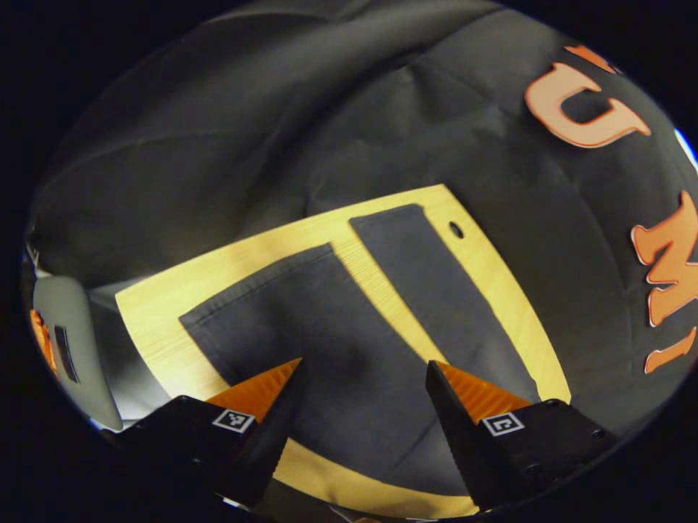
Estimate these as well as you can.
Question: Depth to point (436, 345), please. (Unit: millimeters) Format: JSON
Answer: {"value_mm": 330}

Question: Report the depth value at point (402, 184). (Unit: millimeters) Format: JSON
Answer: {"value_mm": 728}

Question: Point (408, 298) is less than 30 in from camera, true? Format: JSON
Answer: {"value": true}

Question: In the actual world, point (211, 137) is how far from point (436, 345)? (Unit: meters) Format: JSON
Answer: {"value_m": 0.758}

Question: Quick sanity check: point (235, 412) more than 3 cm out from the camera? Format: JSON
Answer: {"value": true}

